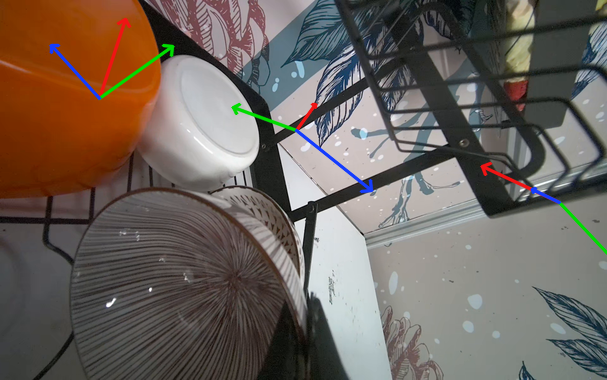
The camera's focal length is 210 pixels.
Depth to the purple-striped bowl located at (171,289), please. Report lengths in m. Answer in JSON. {"value_m": 0.125}
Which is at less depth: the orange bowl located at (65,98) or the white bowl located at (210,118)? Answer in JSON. {"value": "orange bowl"}
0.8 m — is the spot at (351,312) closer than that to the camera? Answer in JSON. {"value": true}
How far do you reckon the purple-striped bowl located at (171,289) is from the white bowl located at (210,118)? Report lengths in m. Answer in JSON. {"value_m": 0.119}
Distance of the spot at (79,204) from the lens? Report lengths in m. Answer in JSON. {"value_m": 0.131}
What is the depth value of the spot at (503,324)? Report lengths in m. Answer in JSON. {"value_m": 0.498}
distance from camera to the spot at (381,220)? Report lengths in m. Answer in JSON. {"value_m": 0.727}
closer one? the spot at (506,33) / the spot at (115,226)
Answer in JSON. {"value": "spot at (115,226)"}
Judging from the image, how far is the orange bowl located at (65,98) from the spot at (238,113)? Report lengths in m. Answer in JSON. {"value_m": 0.134}
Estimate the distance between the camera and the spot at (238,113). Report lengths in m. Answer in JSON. {"value_m": 0.210}
